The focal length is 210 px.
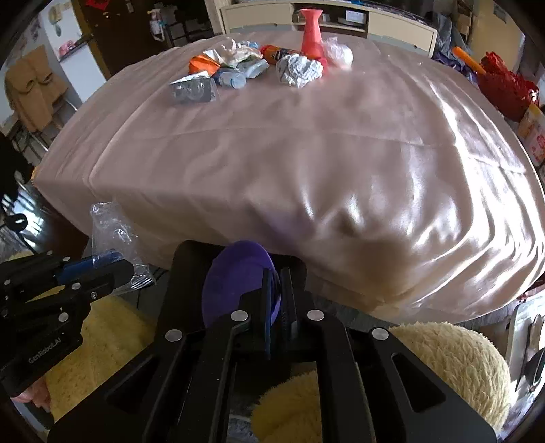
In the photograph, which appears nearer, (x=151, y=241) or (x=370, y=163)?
(x=370, y=163)

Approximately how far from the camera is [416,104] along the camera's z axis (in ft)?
0.569

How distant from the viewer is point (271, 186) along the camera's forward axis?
0.135 m

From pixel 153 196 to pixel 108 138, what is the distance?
16.2cm

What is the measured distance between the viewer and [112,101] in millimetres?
281

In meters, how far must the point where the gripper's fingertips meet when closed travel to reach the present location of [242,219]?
0.048

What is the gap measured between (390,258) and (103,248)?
0.724 ft

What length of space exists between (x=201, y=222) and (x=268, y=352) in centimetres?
12.2

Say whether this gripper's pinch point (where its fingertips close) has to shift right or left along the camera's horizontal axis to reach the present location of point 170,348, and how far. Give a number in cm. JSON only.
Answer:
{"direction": "left", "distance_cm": 3.6}

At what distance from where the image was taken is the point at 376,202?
0.399 ft

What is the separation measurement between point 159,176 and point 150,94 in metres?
0.207

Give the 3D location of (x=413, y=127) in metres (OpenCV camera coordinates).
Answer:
(0.136, -0.093, 0.153)

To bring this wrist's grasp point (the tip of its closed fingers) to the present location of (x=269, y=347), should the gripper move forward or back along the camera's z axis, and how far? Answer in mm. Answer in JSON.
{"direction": "back", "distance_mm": 61}

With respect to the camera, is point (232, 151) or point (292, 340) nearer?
point (292, 340)

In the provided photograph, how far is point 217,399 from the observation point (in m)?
0.038

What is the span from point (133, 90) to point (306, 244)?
0.419m

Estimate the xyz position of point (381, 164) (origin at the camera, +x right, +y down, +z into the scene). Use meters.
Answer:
(0.080, -0.043, 0.135)

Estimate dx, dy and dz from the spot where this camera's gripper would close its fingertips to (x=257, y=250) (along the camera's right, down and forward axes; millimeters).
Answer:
(-11, -18, 13)

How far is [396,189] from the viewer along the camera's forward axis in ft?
0.408

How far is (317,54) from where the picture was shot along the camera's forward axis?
0.688ft

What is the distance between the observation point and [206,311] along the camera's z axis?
0.142m

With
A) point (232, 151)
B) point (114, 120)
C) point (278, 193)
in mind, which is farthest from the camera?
point (114, 120)

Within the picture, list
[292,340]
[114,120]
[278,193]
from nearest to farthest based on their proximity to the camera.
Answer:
[292,340] < [278,193] < [114,120]

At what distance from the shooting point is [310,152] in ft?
0.476

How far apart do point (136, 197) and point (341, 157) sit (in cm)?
17.6

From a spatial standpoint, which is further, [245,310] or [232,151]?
[232,151]

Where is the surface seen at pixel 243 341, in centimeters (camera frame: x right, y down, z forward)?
(-1.1, 4.3, 6.8)
